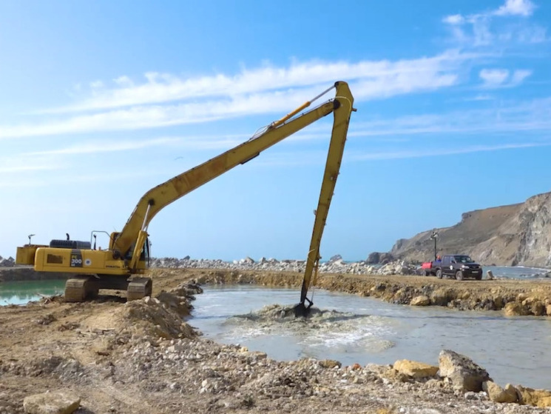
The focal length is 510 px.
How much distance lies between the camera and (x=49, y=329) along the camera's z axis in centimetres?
1228

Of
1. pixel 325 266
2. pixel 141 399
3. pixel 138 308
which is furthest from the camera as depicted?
pixel 325 266

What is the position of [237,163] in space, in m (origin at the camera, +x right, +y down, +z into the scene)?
(-1.38, -1.56, 18.19)

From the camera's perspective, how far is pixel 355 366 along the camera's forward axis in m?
8.85

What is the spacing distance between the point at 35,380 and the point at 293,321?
11.3 metres

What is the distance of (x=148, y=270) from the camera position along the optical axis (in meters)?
19.4

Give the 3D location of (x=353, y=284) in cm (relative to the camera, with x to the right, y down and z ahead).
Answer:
(478, 477, 3125)

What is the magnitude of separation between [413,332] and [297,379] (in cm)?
899

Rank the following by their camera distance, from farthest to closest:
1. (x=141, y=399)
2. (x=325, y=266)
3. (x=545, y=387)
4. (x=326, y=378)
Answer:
(x=325, y=266) > (x=545, y=387) > (x=326, y=378) > (x=141, y=399)

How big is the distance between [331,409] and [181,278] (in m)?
32.5

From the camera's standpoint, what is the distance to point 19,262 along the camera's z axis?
59.9ft

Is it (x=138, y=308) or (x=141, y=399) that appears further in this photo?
(x=138, y=308)

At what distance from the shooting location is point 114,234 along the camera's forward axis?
18614 mm

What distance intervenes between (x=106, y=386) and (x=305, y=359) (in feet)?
11.9

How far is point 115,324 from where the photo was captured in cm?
1183

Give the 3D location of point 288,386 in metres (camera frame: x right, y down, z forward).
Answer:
(0.18, 2.53, 7.18)

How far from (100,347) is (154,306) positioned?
462 cm

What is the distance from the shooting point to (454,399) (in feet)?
23.2

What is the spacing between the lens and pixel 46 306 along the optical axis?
56.3 ft

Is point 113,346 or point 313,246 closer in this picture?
point 113,346

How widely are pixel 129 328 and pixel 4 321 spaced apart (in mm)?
4837

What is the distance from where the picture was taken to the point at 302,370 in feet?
26.6

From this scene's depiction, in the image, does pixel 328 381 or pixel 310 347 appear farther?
pixel 310 347
